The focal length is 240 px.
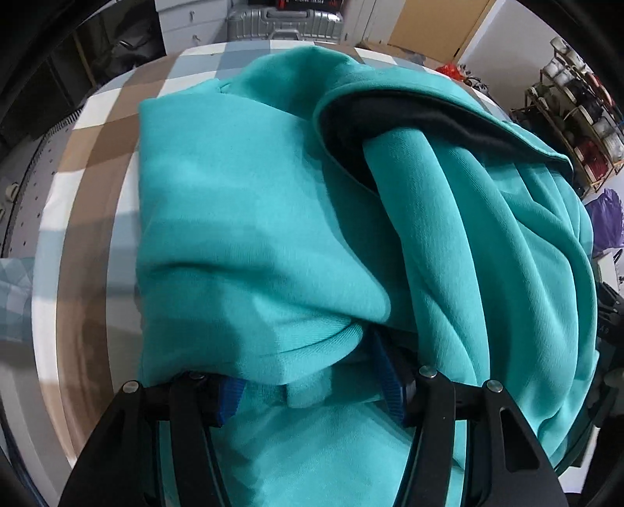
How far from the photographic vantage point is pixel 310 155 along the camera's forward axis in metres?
0.113

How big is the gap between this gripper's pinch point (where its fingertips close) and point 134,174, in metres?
0.164

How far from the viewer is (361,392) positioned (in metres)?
0.097

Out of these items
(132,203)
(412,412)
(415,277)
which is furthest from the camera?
(132,203)

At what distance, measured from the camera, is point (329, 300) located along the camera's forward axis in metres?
0.086

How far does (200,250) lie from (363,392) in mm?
92

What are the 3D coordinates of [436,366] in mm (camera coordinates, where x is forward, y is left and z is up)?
(78, -51, -40)

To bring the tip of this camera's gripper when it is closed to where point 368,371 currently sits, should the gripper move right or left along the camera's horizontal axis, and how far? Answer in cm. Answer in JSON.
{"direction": "right", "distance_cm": 2.8}

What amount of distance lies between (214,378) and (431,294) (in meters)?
0.087

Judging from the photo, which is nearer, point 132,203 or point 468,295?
point 468,295

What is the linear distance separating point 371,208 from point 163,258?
0.306ft

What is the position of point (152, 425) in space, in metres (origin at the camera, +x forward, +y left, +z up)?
(0.055, 0.053, -0.055)

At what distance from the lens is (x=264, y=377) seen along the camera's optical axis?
0.082 meters

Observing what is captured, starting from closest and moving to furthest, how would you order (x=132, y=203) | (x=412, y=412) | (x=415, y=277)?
(x=412, y=412)
(x=415, y=277)
(x=132, y=203)

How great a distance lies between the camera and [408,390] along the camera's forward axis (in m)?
0.068

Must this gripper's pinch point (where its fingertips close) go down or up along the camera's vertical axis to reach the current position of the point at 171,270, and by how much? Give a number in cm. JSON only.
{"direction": "up", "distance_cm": 3.3}

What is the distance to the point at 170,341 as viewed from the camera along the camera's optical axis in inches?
3.05

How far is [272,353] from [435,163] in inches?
3.89

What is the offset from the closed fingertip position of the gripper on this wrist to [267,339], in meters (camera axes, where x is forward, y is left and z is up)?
(-0.048, 0.014, 0.009)

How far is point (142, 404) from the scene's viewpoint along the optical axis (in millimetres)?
56

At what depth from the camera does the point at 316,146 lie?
11.5 cm

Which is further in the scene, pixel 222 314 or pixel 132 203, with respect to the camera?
pixel 132 203

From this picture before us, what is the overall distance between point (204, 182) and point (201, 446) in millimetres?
96

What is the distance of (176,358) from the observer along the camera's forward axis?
0.075 metres

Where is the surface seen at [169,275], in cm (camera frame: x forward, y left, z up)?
(8.3, 5.5, -0.3)

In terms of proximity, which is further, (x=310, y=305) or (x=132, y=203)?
(x=132, y=203)
